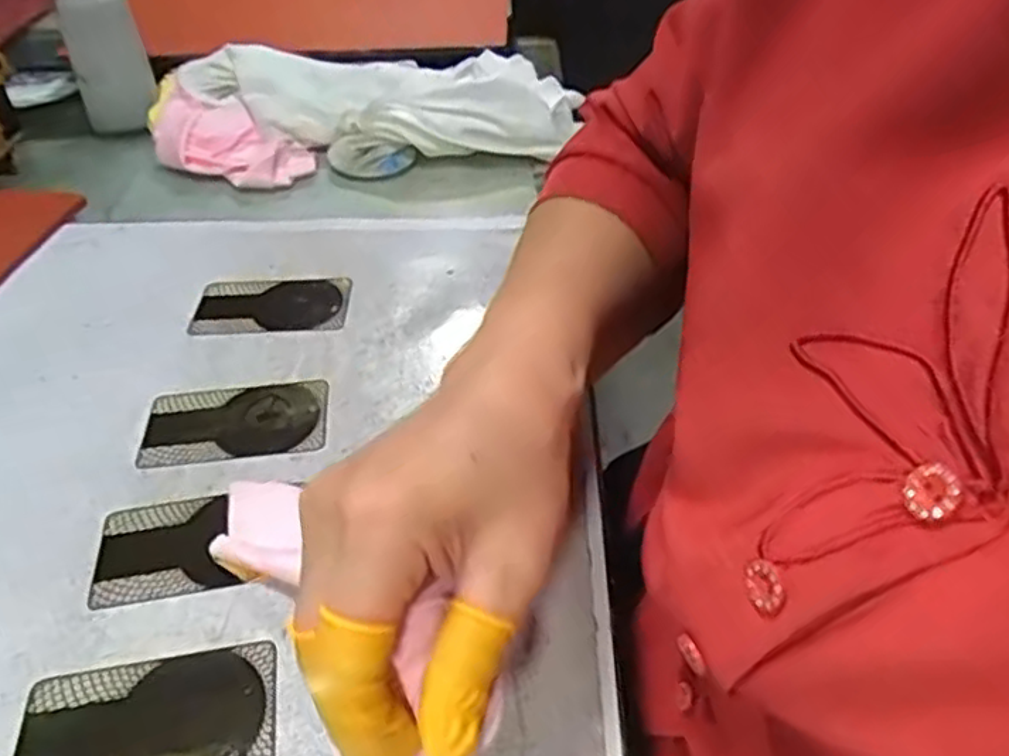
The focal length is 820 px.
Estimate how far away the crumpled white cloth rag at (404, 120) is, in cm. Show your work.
Edge pixels: (179, 87), (583, 100)
Actual span ≈ 30.6 cm
Span in the image = √((583 − 179)² + (100 − 87)²) = 404 px
Depth = focal length × actual span ÷ span in the image = 820 × 30.6 ÷ 404 = 62.1 cm
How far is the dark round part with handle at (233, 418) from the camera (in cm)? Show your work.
Edge pixels: (143, 433), (324, 414)
Actual span ≈ 8.6 cm
Span in the image = √((324 − 143)² + (433 − 414)²) = 182 px
Depth = focal length × actual span ÷ span in the image = 820 × 8.6 ÷ 182 = 38.7 cm
